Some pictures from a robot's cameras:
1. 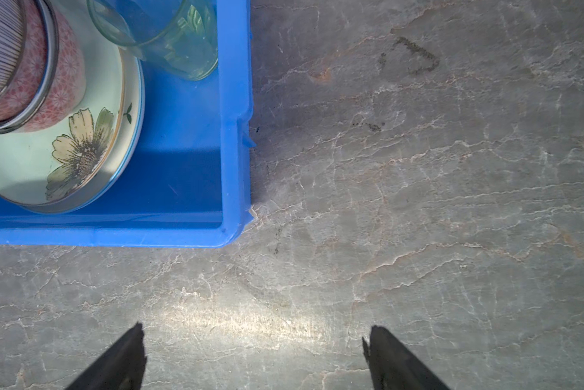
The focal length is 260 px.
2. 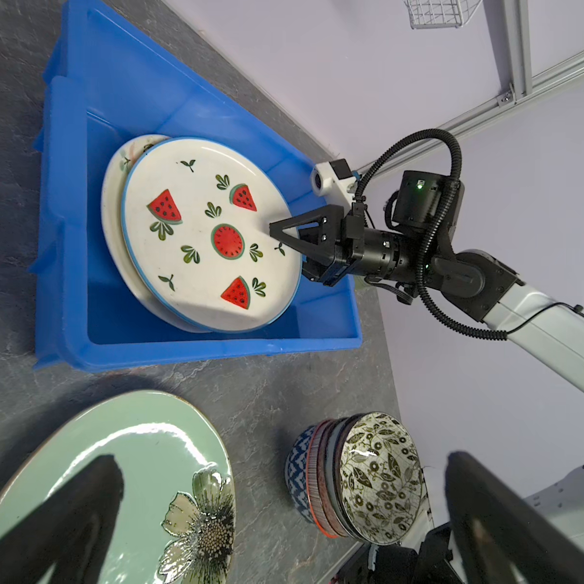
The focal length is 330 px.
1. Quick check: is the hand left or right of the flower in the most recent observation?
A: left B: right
B
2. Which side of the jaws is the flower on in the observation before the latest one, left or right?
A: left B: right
A
